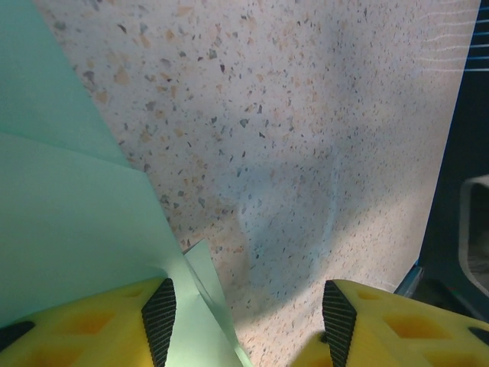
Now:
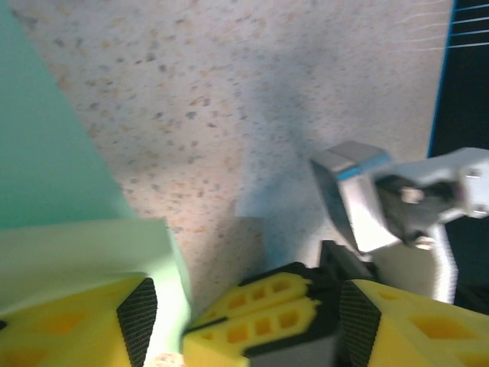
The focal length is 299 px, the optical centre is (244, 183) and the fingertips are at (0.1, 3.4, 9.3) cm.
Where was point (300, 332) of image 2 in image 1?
out of view
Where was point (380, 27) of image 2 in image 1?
[416, 43]
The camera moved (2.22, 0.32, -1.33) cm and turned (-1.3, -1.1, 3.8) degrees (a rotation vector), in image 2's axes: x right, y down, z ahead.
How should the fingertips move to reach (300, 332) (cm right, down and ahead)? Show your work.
Same point in image 1: out of view, so can't triangulate
Depth ≈ 11.7 cm
Right of the camera = (x - centre x) * depth / focal length = (300 - 244) * 11.7 / 299 = 2.2 cm
Down from the camera = (y - centre y) * depth / focal length = (332 - 183) * 11.7 / 299 = 5.8 cm
Offset = (right, down, depth) - fingertips = (2.2, 5.8, 11.7) - (0.1, 3.4, 9.3) = (2.1, 2.4, 2.4) cm
Is that point where the fingertips would close? no
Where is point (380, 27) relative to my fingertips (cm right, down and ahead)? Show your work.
Same point in image 1: (416, 43)
Lens distortion: small
With the camera's turn undone = (416, 43) rotated by (1.3, 1.1, -3.8) degrees = (416, 21)
Disparity in x = 416 - 380 = 36 px
Pixels from centre = 416 - 244 = 172 px
Depth = (focal length * move right - pixels from centre * move ahead) / disparity = (299 * 2.22 - 172 * (-1.33)) / 36 = (663.78 - (-228.76)) / 36 = 892.54 / 36 = 24.8 cm
Right of the camera ≈ 11.5 cm
Down from the camera ≈ -13.1 cm
Offset = (right, down, depth) - fingertips = (11.5, -13.1, 24.8) - (0.1, 3.4, 9.3) = (11.4, -16.5, 15.5) cm
Is that point where the fingertips would close? no
